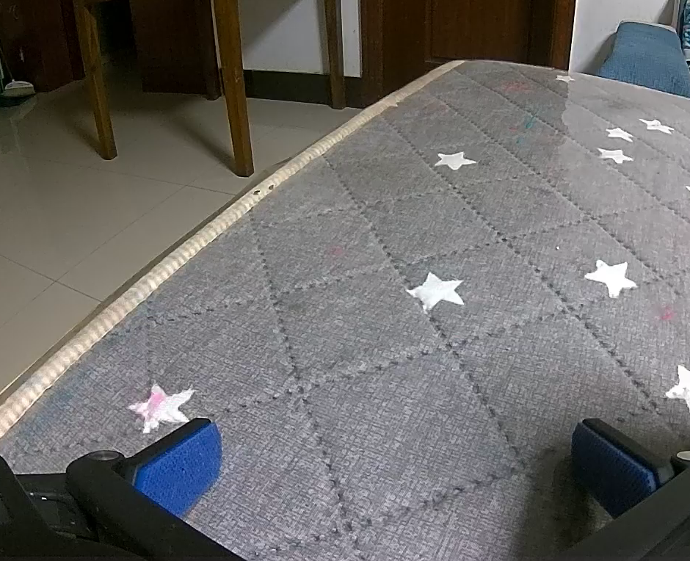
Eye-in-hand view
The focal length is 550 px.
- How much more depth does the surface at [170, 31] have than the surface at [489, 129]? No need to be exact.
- 2260 mm
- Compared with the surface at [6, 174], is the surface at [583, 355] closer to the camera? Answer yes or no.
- yes
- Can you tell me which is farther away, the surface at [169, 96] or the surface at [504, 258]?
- the surface at [169, 96]
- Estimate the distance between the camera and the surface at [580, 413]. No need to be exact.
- 171 mm
